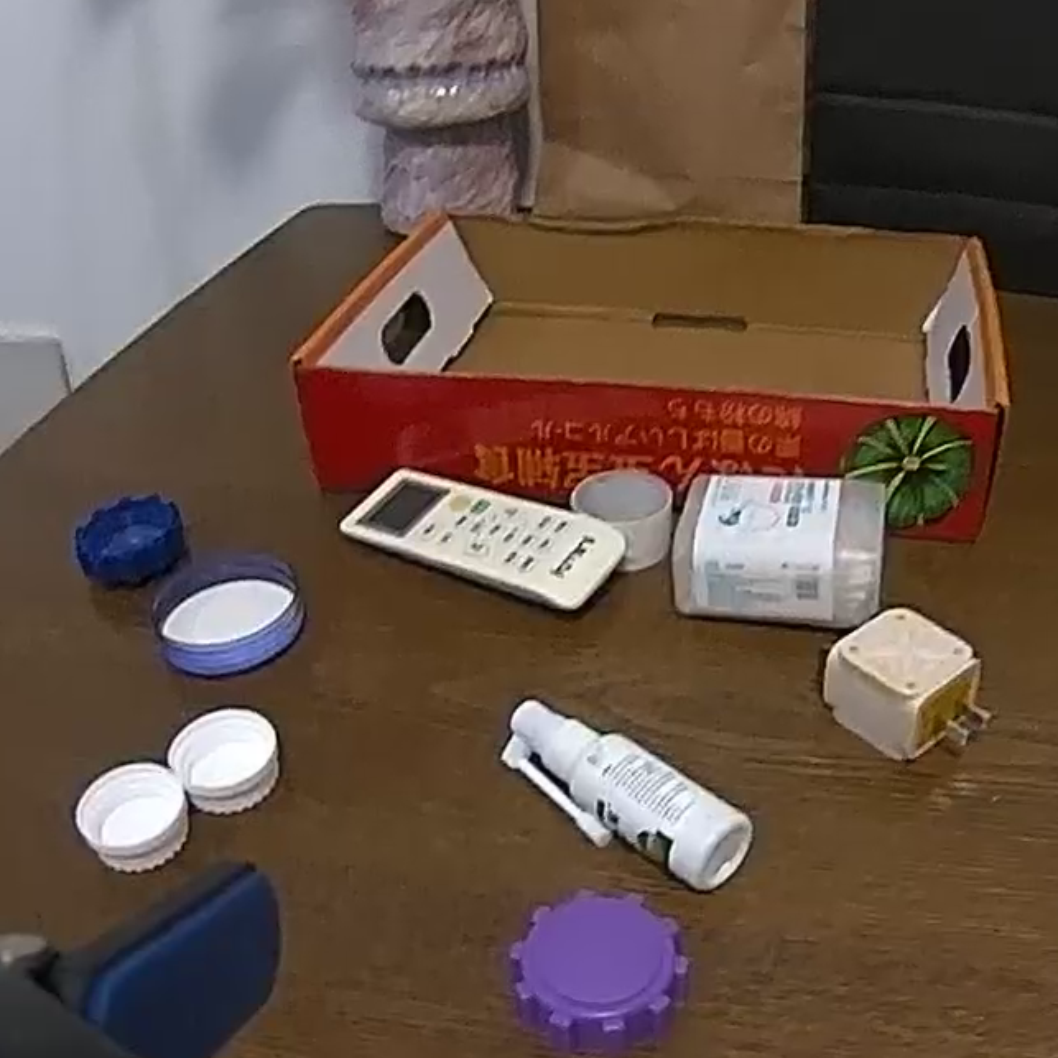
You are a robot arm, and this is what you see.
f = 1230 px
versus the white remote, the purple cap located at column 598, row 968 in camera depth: closer
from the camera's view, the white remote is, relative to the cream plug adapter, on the left.
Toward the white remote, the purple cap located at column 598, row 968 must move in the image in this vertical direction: up.
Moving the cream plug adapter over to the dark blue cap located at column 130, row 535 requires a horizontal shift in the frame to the left.
